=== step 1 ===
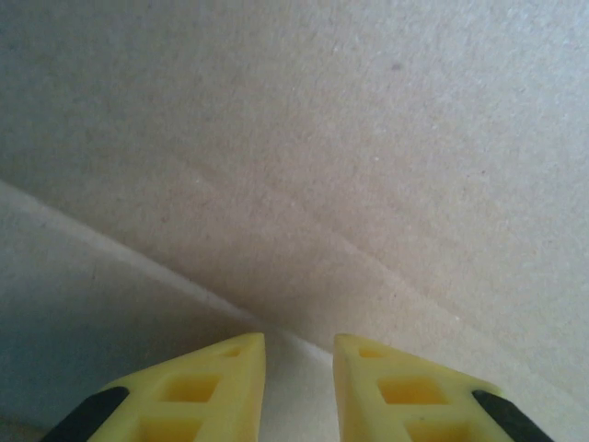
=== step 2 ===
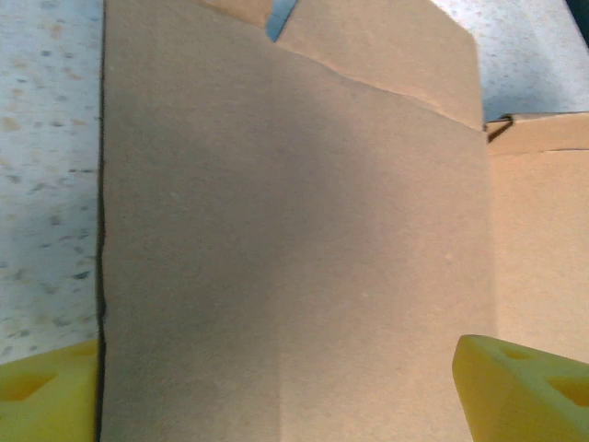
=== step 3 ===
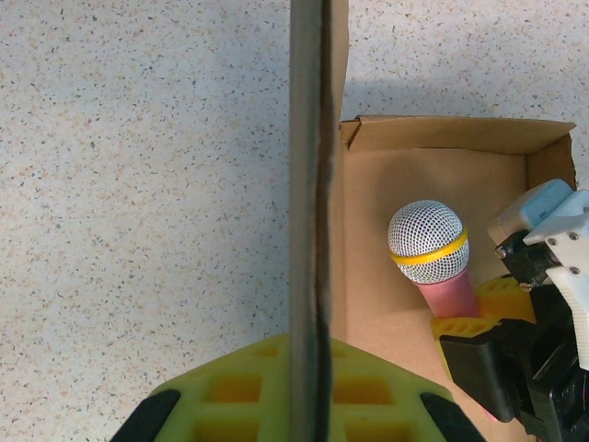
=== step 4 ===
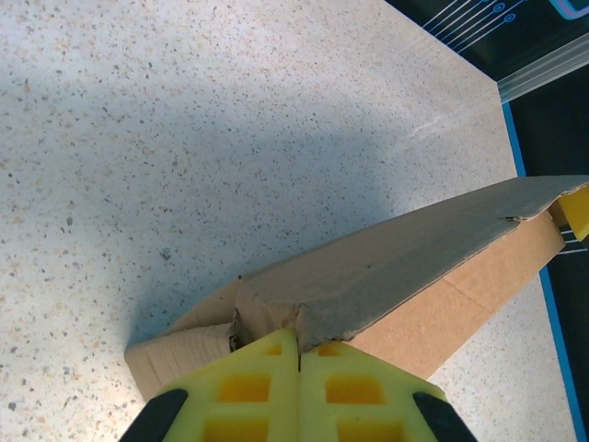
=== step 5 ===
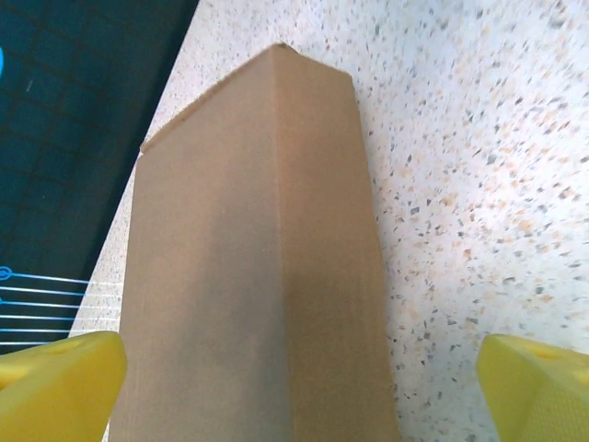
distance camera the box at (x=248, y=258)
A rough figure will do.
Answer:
16 centimeters
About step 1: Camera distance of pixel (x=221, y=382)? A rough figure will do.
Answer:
7 centimeters
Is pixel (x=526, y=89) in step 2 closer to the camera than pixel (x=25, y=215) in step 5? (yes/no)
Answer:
yes
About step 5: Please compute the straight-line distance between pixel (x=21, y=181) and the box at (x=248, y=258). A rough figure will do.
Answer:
36 centimeters
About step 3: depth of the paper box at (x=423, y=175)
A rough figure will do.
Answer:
29 centimeters
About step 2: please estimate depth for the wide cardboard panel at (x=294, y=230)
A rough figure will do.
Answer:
17 centimeters
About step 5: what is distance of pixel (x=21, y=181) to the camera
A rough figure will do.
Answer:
39 centimeters
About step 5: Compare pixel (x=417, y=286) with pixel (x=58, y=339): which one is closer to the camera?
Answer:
pixel (x=417, y=286)
